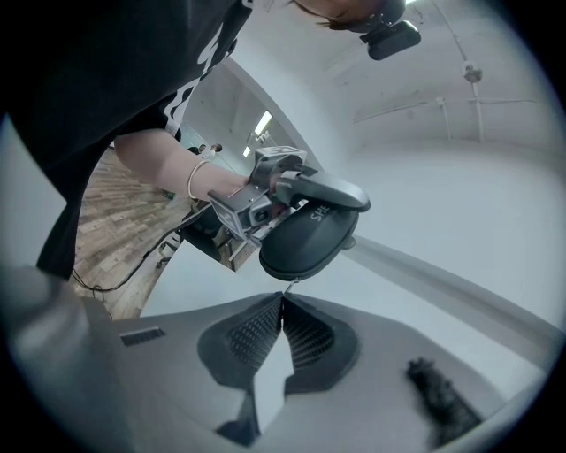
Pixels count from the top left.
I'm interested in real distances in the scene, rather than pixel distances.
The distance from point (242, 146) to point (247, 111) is 1.8 meters.
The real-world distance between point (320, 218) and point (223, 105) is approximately 6.0 meters.
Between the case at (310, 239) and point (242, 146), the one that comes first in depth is the case at (310, 239).
